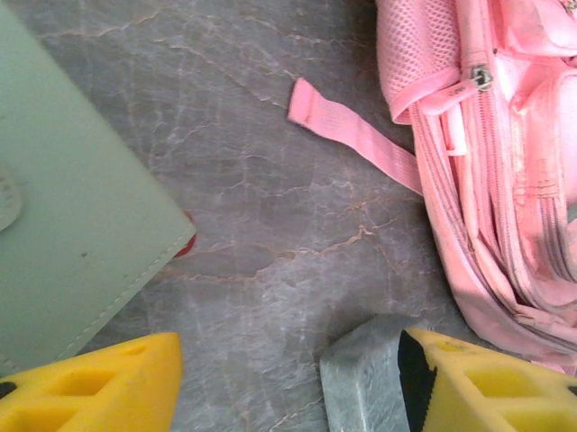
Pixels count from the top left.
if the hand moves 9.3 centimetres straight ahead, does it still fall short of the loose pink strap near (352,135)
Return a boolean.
true

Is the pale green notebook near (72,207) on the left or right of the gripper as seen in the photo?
left

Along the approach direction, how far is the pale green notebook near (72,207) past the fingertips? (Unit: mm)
30 millimetres

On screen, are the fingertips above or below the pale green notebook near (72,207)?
below

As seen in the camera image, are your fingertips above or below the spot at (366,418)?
above

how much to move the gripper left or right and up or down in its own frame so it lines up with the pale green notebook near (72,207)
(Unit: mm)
left by 67 millimetres and up by 27 millimetres

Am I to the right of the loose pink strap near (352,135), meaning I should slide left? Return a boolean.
false

